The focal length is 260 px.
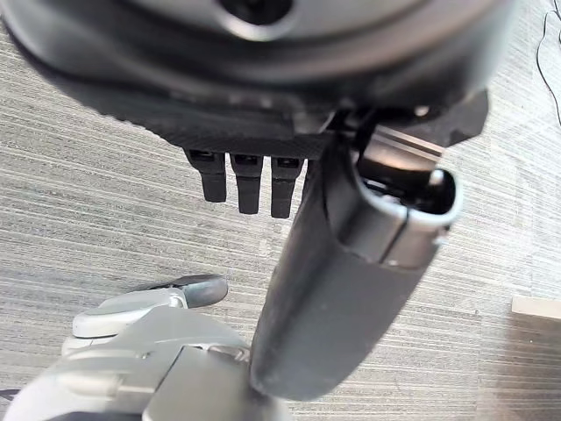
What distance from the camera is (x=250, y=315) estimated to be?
63.6 centimetres

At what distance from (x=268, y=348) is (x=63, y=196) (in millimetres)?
674

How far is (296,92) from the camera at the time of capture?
47 millimetres

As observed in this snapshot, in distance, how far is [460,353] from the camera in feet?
2.653

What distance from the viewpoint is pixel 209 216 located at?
2.098 feet

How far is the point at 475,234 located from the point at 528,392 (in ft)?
1.811

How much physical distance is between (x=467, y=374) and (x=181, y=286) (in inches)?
34.32

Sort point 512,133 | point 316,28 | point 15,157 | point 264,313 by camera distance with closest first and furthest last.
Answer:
point 316,28 → point 264,313 → point 15,157 → point 512,133

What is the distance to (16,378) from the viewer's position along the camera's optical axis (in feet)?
1.589

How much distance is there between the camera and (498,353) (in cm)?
85.2

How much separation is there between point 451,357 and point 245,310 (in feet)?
2.113

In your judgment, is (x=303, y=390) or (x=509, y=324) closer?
(x=303, y=390)

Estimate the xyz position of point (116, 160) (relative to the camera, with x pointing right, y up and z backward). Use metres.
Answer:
(-0.393, 0.135, -0.594)

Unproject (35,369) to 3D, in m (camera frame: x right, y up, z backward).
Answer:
(-0.490, -0.285, -0.498)

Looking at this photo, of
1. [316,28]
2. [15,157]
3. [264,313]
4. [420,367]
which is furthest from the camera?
[420,367]

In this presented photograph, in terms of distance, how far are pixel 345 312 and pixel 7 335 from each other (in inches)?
28.62

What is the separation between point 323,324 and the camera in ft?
0.216

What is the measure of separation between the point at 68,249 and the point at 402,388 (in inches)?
34.91

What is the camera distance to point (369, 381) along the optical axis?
2.323 feet

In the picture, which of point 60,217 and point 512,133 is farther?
point 512,133

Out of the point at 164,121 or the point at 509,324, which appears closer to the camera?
the point at 164,121

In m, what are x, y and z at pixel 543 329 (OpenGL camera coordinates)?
(0.891, -0.387, -0.929)

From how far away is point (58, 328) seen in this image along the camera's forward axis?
1.706 feet
